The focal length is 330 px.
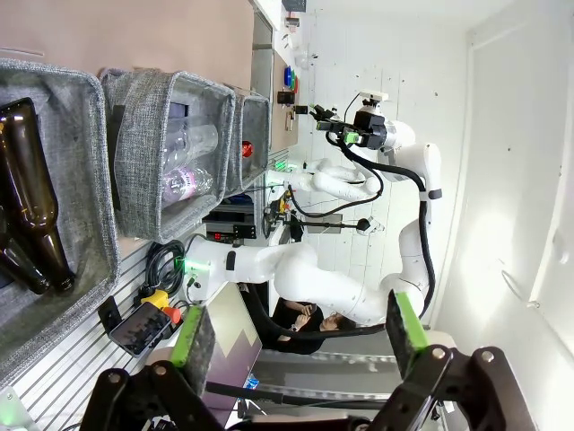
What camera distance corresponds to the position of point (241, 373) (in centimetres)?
112.9

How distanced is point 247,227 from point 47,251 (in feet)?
6.228

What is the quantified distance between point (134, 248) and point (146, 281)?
29.3 centimetres

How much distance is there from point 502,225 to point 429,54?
1.985 metres

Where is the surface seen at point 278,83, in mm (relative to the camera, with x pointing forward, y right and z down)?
(1938, -64, -872)

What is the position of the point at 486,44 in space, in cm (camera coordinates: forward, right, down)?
(246.8, 197.4, -175.4)

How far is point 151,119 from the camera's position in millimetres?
335

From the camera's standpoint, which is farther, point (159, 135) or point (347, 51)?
point (347, 51)

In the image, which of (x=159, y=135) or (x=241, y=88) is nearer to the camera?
(x=159, y=135)

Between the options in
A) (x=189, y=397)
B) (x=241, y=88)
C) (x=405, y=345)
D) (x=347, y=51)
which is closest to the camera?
(x=189, y=397)

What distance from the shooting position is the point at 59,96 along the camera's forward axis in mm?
254

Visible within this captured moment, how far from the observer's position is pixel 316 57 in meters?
3.230

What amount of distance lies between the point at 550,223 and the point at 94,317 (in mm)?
2439

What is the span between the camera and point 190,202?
56.4 centimetres

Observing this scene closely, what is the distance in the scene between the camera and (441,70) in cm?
304.3

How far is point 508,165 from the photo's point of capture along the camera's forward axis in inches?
90.85

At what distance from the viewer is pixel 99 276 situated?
306 millimetres

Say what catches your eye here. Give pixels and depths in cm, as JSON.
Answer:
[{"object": "brown bottles", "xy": [35, 202], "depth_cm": 22.3}]
